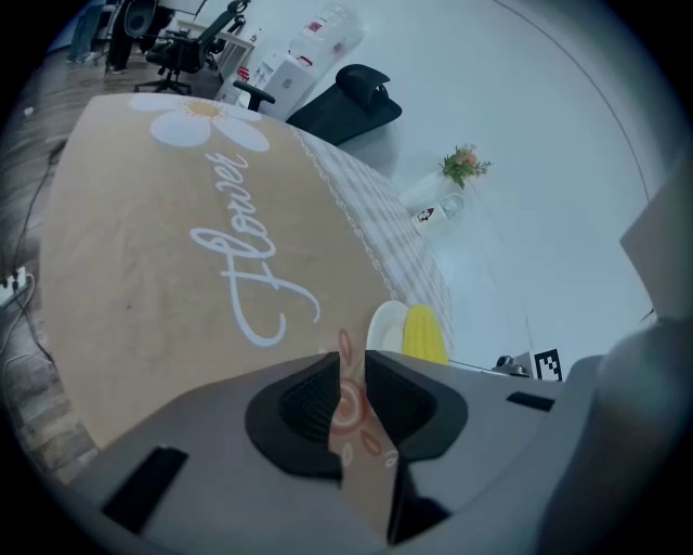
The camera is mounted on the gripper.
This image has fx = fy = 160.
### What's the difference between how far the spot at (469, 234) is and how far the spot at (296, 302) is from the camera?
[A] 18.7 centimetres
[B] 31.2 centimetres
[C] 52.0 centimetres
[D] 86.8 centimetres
C

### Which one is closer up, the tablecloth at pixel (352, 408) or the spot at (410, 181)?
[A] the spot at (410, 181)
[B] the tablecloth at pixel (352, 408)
B

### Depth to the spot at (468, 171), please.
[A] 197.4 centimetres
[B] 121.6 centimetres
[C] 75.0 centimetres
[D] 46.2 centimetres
D

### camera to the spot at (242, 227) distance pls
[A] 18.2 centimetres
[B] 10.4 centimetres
B

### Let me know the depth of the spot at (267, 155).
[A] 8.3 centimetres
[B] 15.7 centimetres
B

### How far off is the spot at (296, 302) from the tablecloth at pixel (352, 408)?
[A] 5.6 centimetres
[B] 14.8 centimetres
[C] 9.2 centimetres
C

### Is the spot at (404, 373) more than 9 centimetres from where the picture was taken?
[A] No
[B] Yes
A

